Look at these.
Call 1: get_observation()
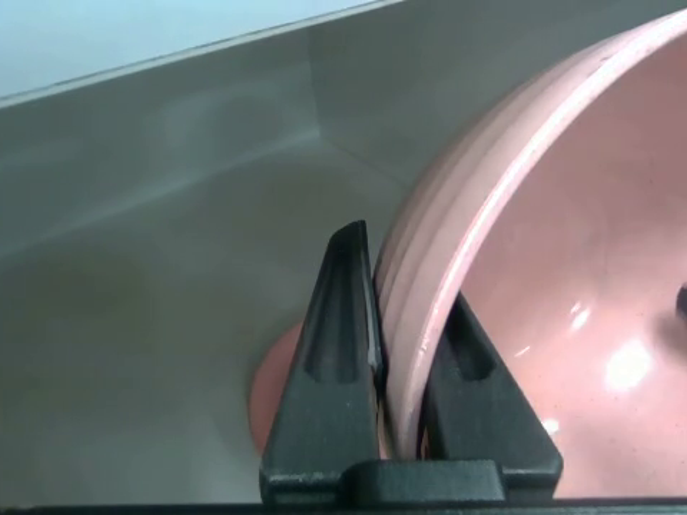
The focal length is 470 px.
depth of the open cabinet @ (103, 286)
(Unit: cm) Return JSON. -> {"answer_cm": 43.2}
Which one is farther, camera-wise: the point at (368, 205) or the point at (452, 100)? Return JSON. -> {"answer": "point at (368, 205)"}
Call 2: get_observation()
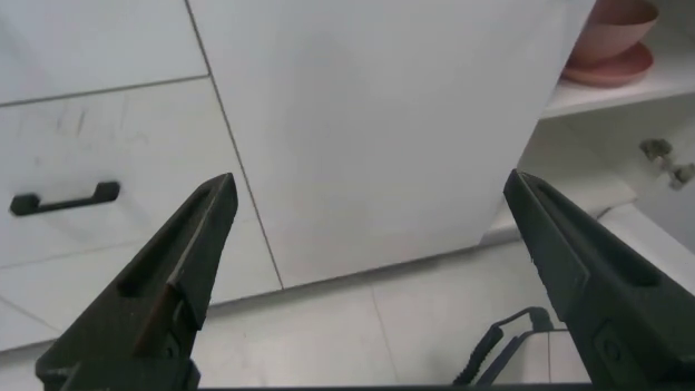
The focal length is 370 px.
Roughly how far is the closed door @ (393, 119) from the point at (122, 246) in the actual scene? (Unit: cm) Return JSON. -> {"answer_cm": 37.9}
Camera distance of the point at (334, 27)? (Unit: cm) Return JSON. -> {"answer_cm": 32.0}
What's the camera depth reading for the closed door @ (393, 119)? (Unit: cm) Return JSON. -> {"answer_cm": 41.6}
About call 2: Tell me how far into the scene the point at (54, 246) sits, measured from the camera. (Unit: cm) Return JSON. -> {"answer_cm": 44.2}
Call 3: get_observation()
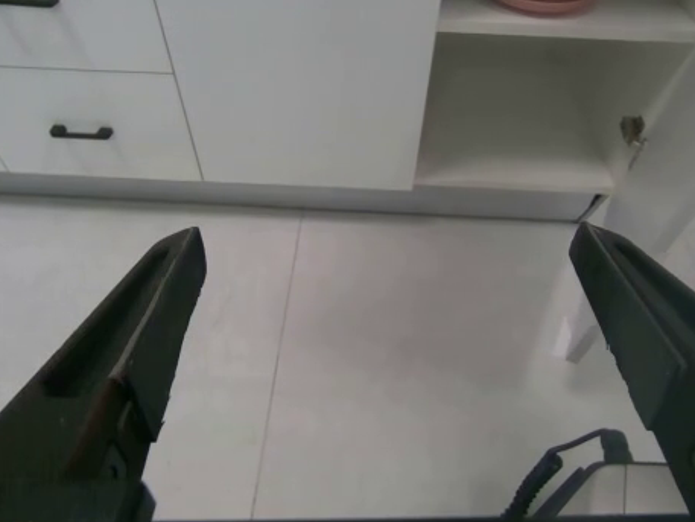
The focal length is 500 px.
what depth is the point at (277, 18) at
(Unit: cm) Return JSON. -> {"answer_cm": 68.6}
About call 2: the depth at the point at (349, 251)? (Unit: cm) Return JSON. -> {"answer_cm": 61.4}
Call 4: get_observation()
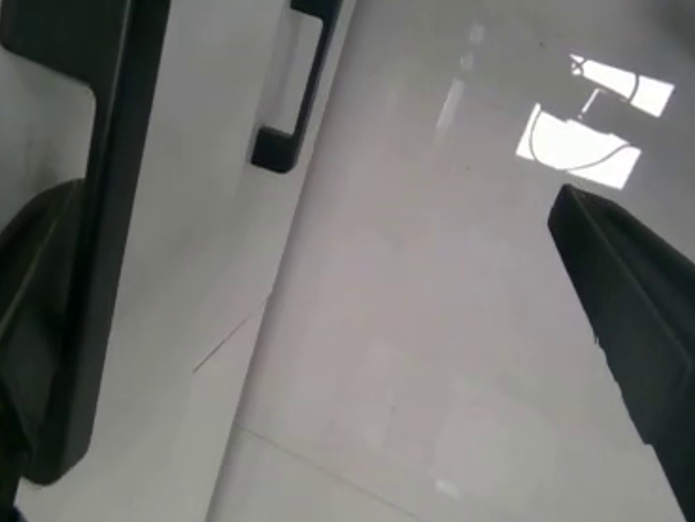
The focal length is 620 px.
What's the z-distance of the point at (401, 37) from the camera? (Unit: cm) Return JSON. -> {"answer_cm": 48.9}
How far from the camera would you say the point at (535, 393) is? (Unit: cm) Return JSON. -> {"answer_cm": 54.7}
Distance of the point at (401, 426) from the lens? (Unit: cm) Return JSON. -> {"answer_cm": 59.3}
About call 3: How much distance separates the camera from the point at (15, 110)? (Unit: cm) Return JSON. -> {"answer_cm": 82.6}
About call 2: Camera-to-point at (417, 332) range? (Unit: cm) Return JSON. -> {"answer_cm": 71.0}
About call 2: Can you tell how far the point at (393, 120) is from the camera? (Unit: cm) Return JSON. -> {"answer_cm": 41.6}
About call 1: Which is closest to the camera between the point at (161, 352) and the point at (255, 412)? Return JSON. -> {"answer": "point at (255, 412)"}
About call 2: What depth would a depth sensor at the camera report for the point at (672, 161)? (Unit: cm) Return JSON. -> {"answer_cm": 67.6}
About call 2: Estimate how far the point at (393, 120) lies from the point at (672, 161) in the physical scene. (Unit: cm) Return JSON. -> {"answer_cm": 61.3}
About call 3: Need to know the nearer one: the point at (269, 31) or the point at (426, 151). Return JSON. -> {"answer": "point at (269, 31)"}
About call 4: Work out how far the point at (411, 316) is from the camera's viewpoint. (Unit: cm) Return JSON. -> {"answer_cm": 55.8}
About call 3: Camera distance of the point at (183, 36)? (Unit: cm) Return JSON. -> {"answer_cm": 71.3}
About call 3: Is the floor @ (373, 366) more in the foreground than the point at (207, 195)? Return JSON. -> {"answer": true}
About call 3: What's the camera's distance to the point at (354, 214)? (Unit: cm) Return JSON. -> {"answer_cm": 101.5}
